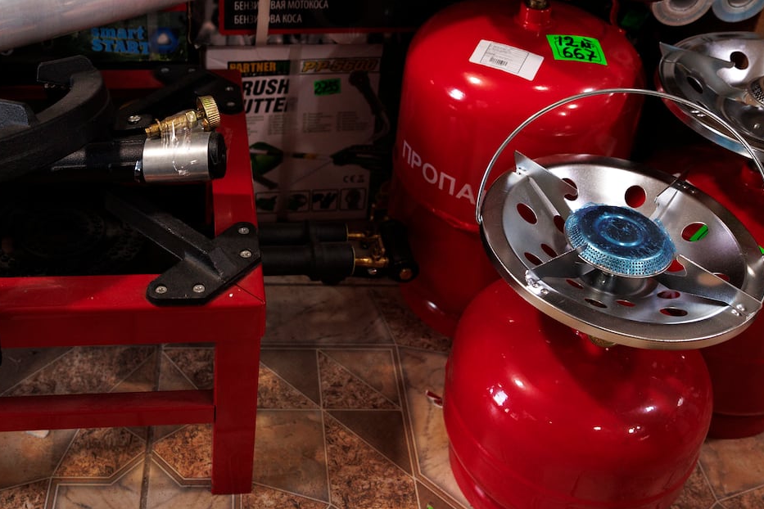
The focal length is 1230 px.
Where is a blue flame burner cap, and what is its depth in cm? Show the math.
Location: (619, 240)
Endpoints: (567, 222), (674, 259)
Size in pixels = √((674 - 567)² + (259 - 222)²) = 113 px
True size ≈ 8.3 cm
Distance from the camera = focal length × true size / size in pixels = 1230 × 8.3 / 113 = 90.3 cm
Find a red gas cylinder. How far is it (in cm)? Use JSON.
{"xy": [593, 346], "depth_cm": 96.8}
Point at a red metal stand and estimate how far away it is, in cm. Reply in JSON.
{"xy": [34, 326], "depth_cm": 93.2}
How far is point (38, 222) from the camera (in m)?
1.098
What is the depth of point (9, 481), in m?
1.070
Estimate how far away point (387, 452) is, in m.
1.120
